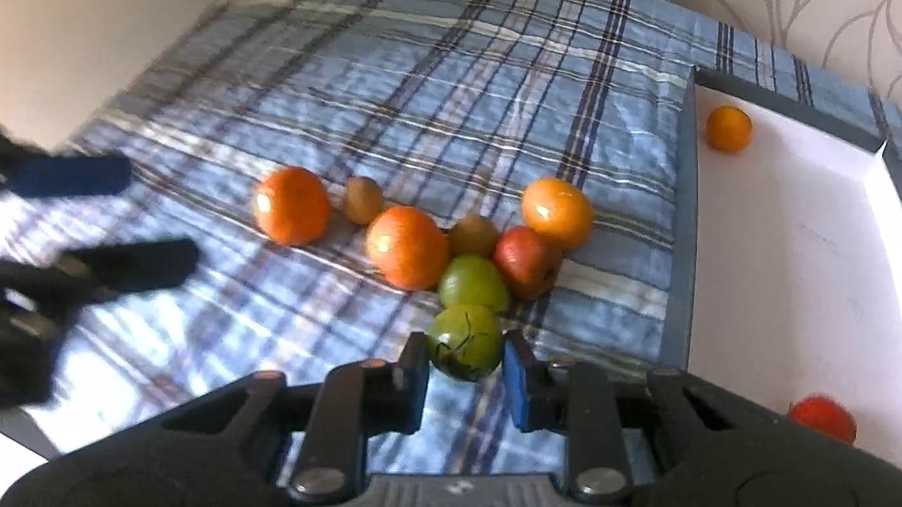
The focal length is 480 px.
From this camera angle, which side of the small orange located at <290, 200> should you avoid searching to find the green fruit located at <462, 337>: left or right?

Left

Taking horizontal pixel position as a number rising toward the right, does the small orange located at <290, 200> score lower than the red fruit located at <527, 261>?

Yes

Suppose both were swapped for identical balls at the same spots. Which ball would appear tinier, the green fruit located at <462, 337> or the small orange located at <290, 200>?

The small orange

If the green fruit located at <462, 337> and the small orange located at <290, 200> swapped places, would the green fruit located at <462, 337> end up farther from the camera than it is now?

Yes

